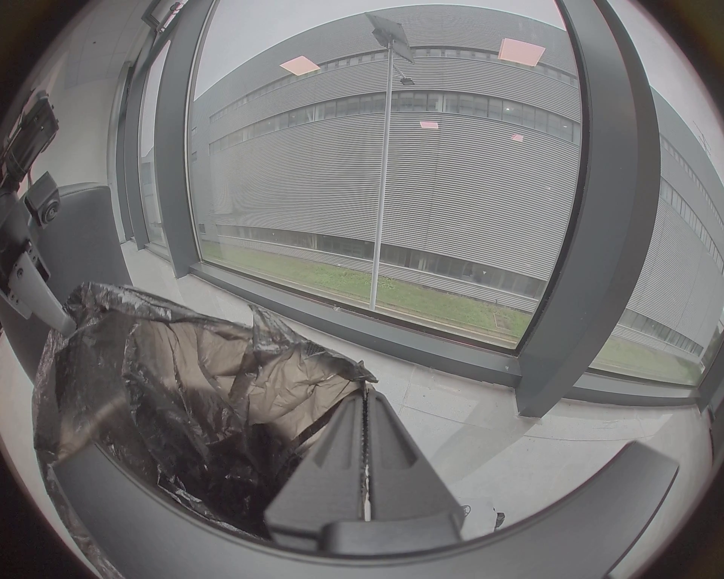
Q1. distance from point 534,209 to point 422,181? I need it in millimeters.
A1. ~233mm

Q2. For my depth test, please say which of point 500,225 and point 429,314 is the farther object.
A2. point 429,314

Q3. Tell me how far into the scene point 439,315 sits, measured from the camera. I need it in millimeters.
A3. ~463mm

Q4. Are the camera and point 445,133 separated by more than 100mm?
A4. yes

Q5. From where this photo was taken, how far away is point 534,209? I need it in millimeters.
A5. ~285mm

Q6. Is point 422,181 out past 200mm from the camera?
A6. yes

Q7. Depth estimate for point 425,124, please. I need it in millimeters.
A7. ~309mm

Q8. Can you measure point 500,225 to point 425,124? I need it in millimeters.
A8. ~254mm

